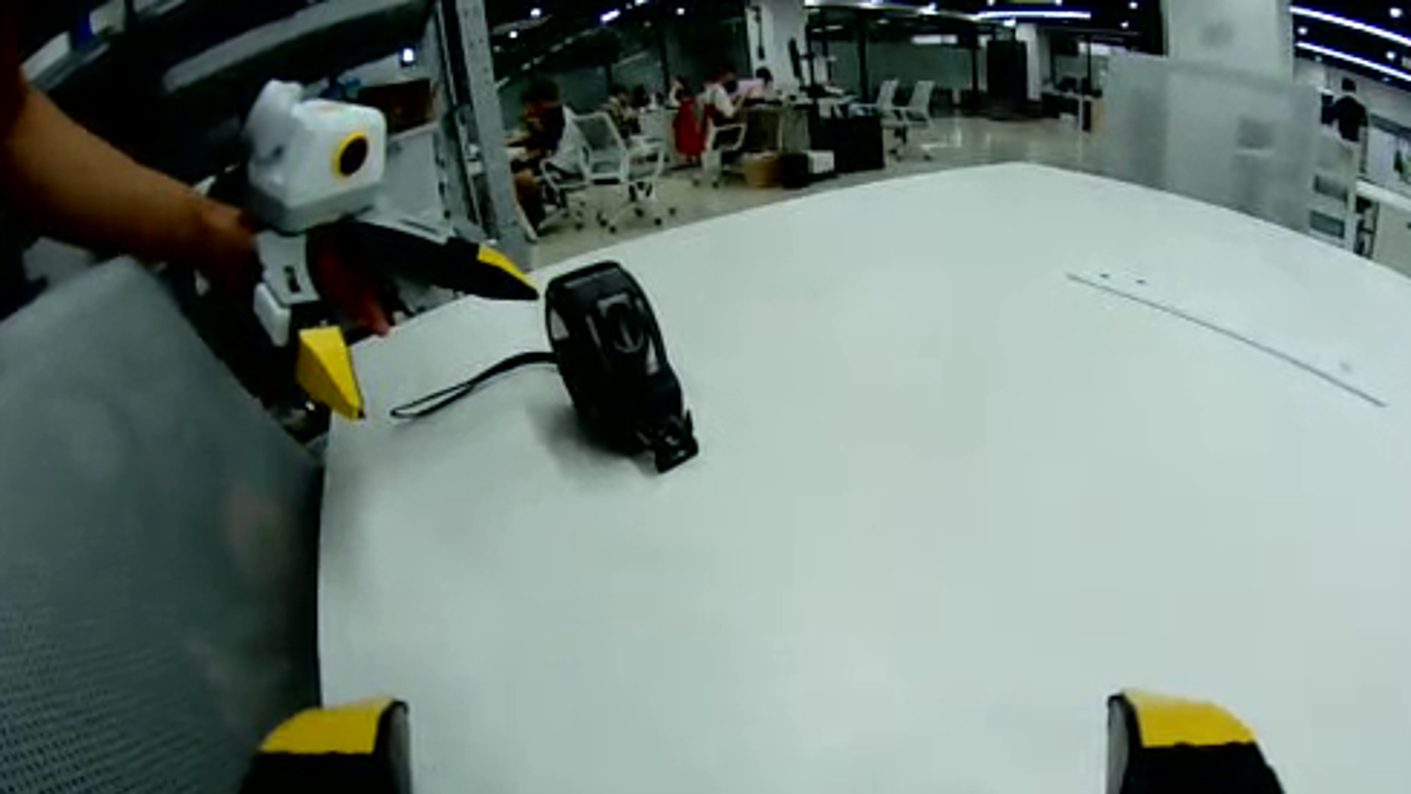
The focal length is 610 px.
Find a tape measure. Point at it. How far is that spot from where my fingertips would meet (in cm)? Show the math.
Where the fingertips would meet: at (782, 731), depth ≈ 12.5 cm
Tape measure: at (621, 359), depth ≈ 29.0 cm
Forward = object depth − fingertip depth = 29.0 − 12.5 = 16.5 cm
Right of the fingertips ≈ -7.4 cm
Down from the fingertips ≈ -10.7 cm
Distance = √(forward² + right² + down²) = √(16.5² + (-7.4)² + (-10.7)²) = 21.0 cm
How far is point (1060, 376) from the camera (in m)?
0.33
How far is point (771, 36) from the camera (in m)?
5.05
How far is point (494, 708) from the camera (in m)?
0.18
